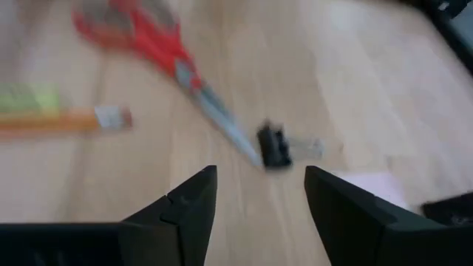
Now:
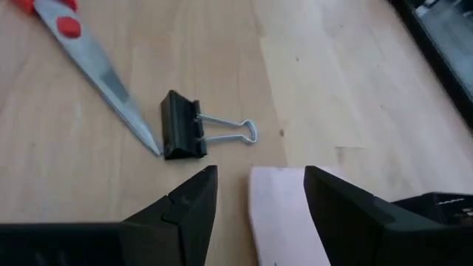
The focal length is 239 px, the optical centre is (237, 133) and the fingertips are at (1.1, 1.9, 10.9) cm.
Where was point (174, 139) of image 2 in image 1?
[269, 156]
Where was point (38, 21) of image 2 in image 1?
[176, 82]
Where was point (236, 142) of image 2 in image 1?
[311, 156]
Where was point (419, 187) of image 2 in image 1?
[462, 186]
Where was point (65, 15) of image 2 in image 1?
[194, 77]
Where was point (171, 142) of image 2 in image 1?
[267, 158]
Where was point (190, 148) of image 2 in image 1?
[280, 163]
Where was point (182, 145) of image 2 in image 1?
[275, 161]
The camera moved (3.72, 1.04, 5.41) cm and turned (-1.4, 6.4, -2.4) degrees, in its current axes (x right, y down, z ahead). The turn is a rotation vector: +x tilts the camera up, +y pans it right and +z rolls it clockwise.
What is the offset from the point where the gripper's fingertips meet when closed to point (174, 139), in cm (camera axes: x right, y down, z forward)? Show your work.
Match in image 1: (269, 156)
Lens distortion: small
With the camera's turn undone = (269, 156) rotated by (1.4, -6.4, 2.4) degrees = (241, 151)
Disparity in x = 241 − 174 = 67 px
Pixels from centre = 241 − 237 = 4 px
Depth = (focal length × move right − pixels from centre × move ahead) ÷ disparity = (239 × 3.72 − 4 × 5.41) ÷ 67 = (889.08 − 21.64) ÷ 67 = 867.44 ÷ 67 = 12.9 cm
Right of the camera = (x − centre x) × depth ÷ focal length = (174 − 237) × 12.9 ÷ 239 = -3.4 cm
Down from the camera = (y − centre y) × depth ÷ focal length = (139 − 133) × 12.9 ÷ 239 = 0.3 cm
Offset = (right, down, depth) − fingertips = (-3.4, 0.3, 12.9) − (1.1, 1.9, 10.9) = (-4.5, -1.6, 2.0) cm
Between the fingers? no
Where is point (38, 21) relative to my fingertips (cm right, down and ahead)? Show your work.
Match in image 1: (176, 82)
Lens distortion: small
With the camera's turn undone = (176, 82) rotated by (1.4, -6.4, 2.4) degrees = (149, 71)
Disparity in x = 149 − 38 = 111 px
Pixels from centre = 149 − 237 = -88 px
Depth = (focal length × move right − pixels from centre × move ahead) ÷ disparity = (239 × 3.72 − (-88) × 5.41) ÷ 111 = (889.08 − (-476.08)) ÷ 111 = 1365.16 ÷ 111 = 12.3 cm
Right of the camera ≈ -10.4 cm
Down from the camera ≈ -5.9 cm
Offset = (right, down, depth) − fingertips = (-10.4, -5.9, 12.3) − (1.1, 1.9, 10.9) = (-11.5, -7.8, 1.4) cm
Between the fingers? no
